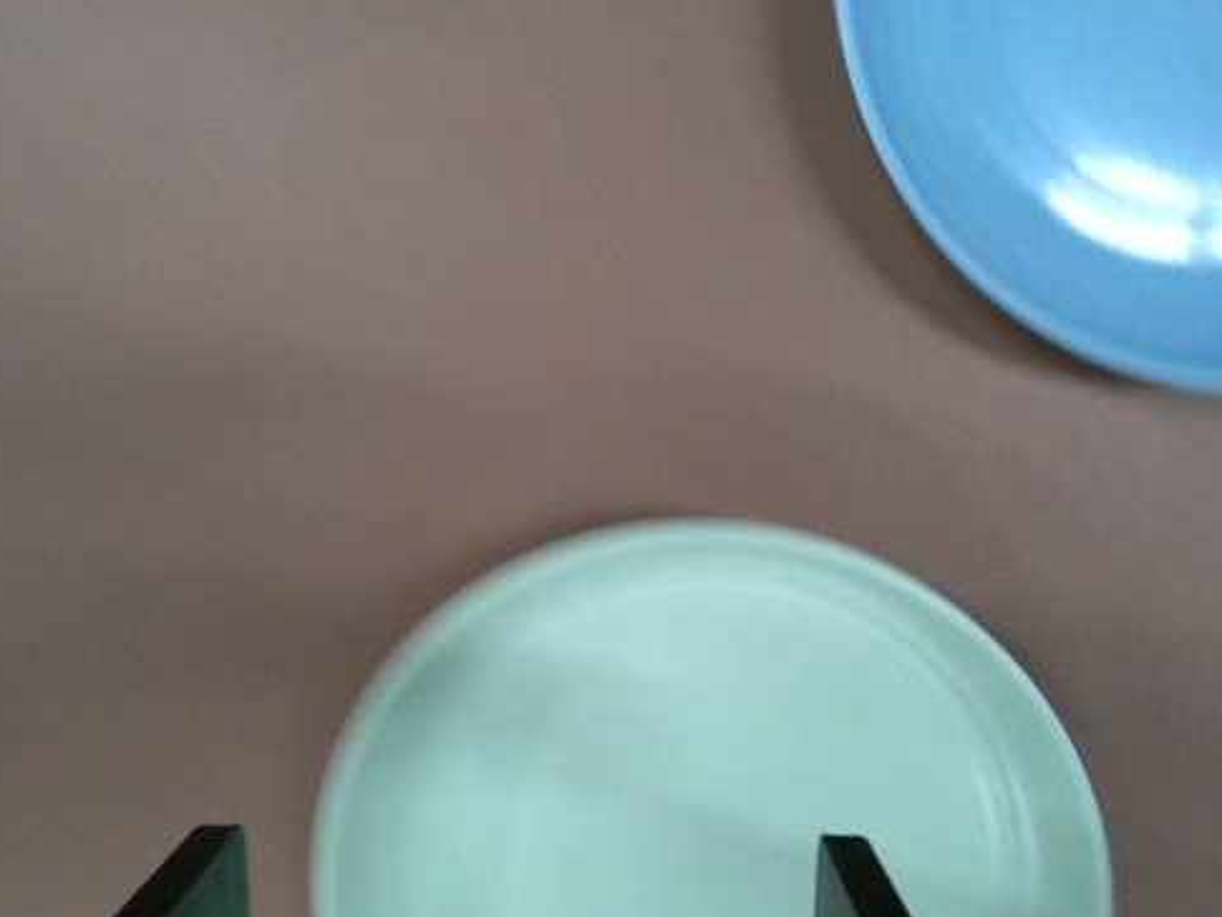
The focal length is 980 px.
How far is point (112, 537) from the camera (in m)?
0.269
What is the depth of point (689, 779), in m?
0.261
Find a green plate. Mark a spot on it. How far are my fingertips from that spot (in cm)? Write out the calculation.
Where the fingertips would meet: at (533, 881), depth ≈ 16.4 cm
Green plate: at (583, 784), depth ≈ 26.4 cm
Ahead = object depth - fingertip depth = 26.4 - 16.4 = 10.0 cm
Right of the fingertips ≈ 0.7 cm
Down from the fingertips ≈ 1.1 cm
Straight-line distance = √(ahead² + right² + down²) = √(10.0² + 0.7² + 1.1²) = 10.1 cm
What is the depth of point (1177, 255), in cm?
23.1
